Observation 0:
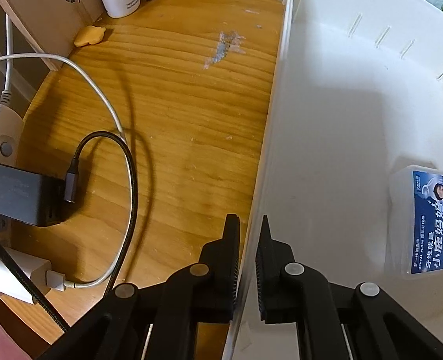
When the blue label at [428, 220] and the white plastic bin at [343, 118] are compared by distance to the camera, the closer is the blue label.
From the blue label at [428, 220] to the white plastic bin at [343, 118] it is eleven centimetres.
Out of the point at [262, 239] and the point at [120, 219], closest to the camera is the point at [262, 239].
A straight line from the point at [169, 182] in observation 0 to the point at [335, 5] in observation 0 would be twenty-four centimetres long.
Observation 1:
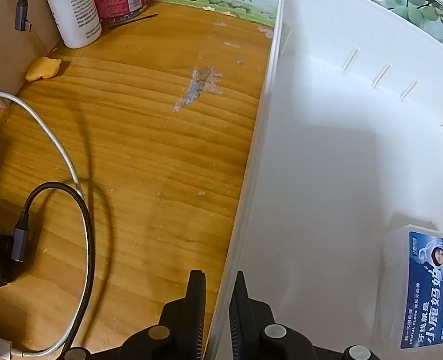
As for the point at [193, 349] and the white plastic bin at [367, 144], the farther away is the white plastic bin at [367, 144].
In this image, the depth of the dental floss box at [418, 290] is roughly thirteen centimetres.
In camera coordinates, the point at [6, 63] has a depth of eighteen centimetres.
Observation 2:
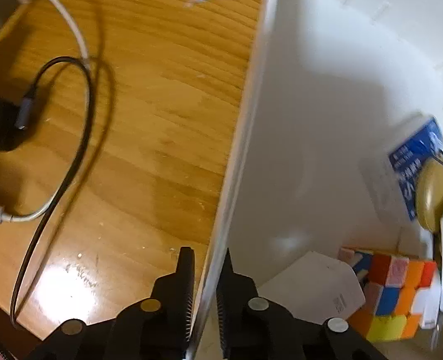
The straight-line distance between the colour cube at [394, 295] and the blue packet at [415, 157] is twelve centimetres.
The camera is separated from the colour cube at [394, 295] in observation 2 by fifteen centimetres.
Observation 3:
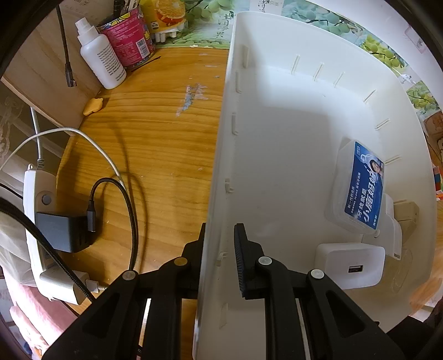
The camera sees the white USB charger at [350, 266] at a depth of ten centimetres.
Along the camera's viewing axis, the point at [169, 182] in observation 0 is eighteen centimetres out.
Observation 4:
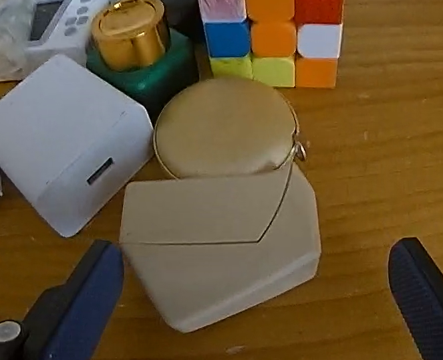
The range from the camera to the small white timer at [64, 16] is nineteen centimetres.
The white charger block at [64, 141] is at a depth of fourteen centimetres.
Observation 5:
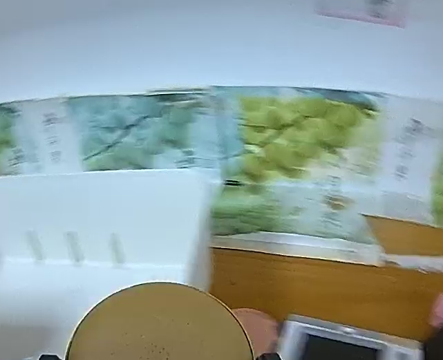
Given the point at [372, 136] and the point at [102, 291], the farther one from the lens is the point at [372, 136].
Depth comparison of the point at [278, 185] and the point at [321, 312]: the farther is the point at [278, 185].
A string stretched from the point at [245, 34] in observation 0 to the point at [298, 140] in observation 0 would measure thirteen centimetres.
